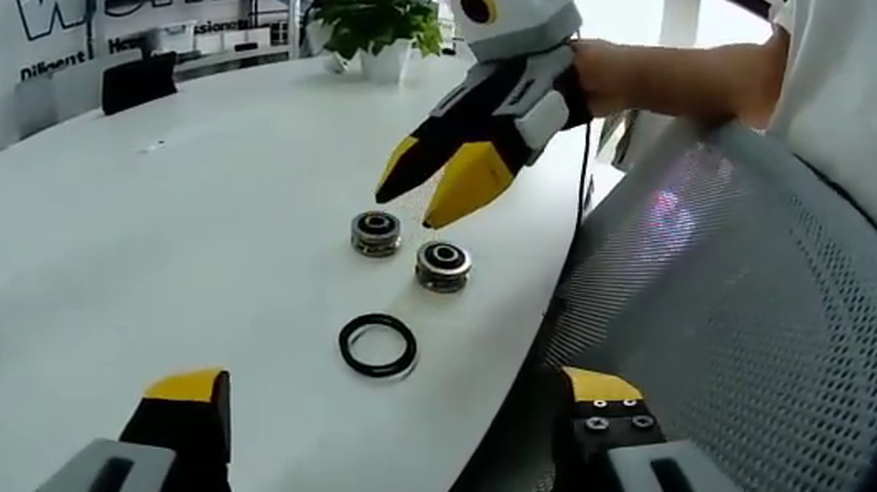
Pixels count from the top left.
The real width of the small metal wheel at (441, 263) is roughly 0.040 metres.
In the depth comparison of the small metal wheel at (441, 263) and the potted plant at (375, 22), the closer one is the small metal wheel.
